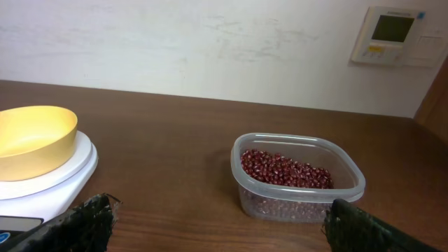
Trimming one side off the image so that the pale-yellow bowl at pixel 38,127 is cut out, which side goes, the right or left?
left

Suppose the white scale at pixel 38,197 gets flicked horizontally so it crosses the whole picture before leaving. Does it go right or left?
right

